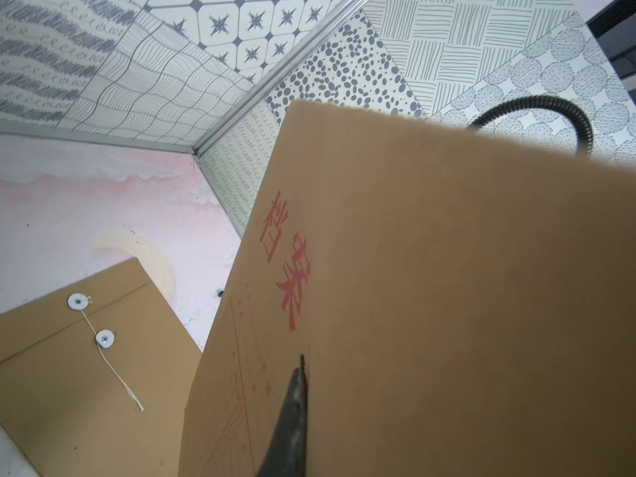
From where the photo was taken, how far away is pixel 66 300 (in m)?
0.36

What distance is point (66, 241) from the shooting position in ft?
1.30

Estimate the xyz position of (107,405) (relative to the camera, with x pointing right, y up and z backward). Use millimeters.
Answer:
(-278, -206, -348)

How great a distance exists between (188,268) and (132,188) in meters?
0.19

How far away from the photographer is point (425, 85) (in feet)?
2.22

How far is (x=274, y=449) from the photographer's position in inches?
2.50

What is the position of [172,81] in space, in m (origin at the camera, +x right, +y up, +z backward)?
(-0.313, 0.316, -0.557)

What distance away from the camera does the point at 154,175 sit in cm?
61.9

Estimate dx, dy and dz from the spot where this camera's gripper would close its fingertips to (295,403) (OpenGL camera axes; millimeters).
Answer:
(-3, 5, 20)

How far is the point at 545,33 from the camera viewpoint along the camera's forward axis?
1.966 feet

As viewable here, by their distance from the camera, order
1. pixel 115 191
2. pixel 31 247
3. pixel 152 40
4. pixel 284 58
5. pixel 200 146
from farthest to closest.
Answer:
1. pixel 200 146
2. pixel 284 58
3. pixel 115 191
4. pixel 152 40
5. pixel 31 247

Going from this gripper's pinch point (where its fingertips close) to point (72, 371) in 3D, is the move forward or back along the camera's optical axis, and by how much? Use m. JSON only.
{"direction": "forward", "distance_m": 0.235}

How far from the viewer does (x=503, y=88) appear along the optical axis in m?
0.64

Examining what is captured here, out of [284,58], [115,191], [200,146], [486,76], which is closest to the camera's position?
[115,191]

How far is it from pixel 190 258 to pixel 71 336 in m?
0.26

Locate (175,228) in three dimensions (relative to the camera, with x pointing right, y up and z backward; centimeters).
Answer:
(-32.5, 2.2, -59.8)

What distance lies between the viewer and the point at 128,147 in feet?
1.98

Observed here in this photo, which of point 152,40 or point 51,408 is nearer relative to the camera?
point 51,408

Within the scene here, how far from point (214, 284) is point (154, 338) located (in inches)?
7.54

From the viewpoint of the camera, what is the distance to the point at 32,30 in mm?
335

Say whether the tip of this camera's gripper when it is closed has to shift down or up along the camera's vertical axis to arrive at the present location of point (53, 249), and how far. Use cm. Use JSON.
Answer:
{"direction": "up", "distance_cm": 3.3}

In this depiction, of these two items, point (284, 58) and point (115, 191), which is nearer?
point (115, 191)

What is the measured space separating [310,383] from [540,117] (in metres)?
0.81

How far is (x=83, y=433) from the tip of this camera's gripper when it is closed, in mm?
393

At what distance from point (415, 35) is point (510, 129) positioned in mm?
315

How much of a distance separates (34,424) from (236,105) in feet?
2.48

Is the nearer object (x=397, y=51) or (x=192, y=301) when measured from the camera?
(x=192, y=301)
